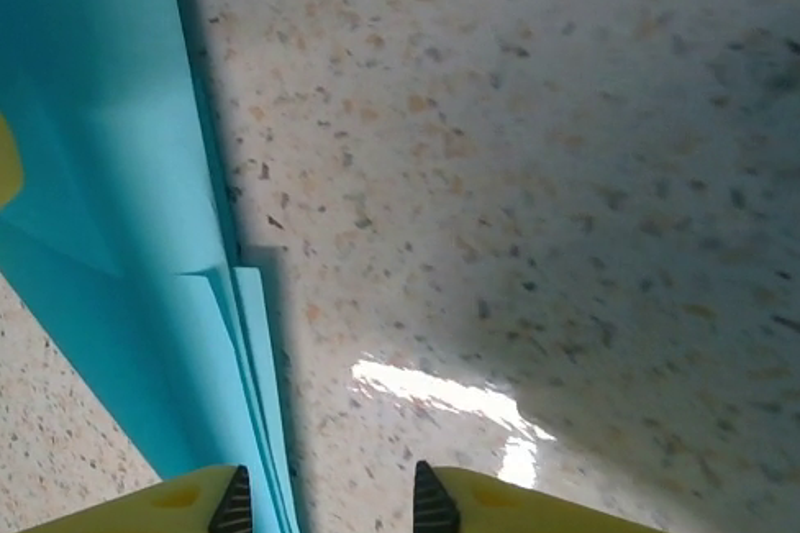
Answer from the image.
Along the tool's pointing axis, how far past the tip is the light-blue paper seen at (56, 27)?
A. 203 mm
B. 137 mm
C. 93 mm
C. 93 mm
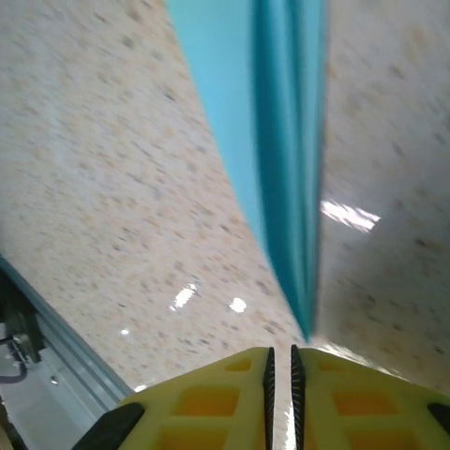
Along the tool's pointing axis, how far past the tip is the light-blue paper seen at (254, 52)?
25 mm
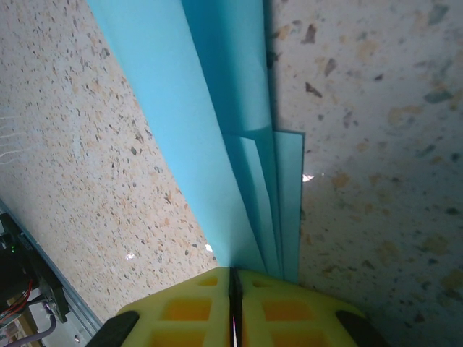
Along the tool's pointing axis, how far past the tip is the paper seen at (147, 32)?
14 mm
